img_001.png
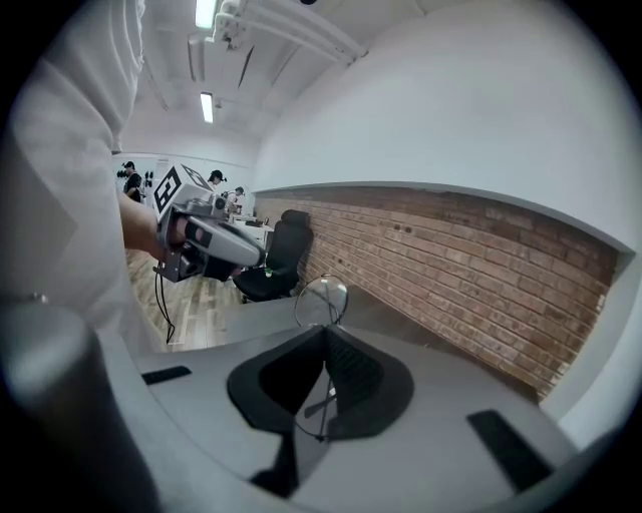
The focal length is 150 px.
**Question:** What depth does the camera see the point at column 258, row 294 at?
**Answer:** Approximately 125 cm.

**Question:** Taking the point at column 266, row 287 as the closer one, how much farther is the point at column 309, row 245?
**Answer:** Approximately 26 cm.

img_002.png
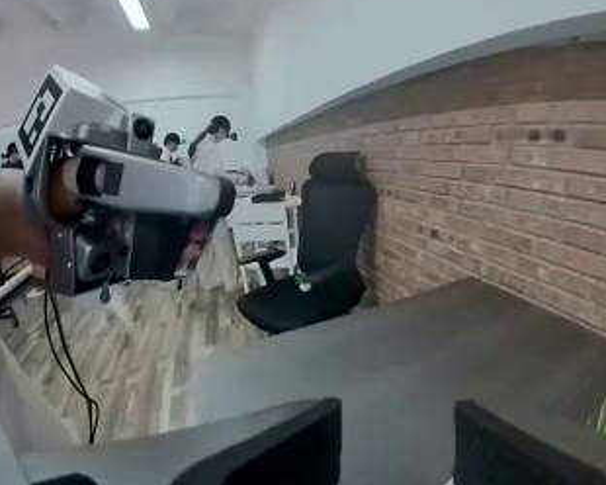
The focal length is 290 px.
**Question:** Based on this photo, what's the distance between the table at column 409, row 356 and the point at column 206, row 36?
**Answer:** Approximately 537 cm.

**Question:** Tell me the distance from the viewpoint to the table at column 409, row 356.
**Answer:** Approximately 52 cm.

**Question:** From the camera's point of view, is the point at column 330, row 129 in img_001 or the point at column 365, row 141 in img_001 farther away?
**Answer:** The point at column 330, row 129 in img_001.

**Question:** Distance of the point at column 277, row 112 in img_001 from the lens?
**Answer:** Approximately 260 cm.

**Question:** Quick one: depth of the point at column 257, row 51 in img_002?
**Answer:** Approximately 398 cm.

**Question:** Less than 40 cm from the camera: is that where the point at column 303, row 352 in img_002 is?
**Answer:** Nope.

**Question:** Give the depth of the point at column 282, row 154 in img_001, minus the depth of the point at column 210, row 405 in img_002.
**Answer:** 164 cm.

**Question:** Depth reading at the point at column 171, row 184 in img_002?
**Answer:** Approximately 17 cm.

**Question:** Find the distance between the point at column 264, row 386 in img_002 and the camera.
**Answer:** Approximately 51 cm.

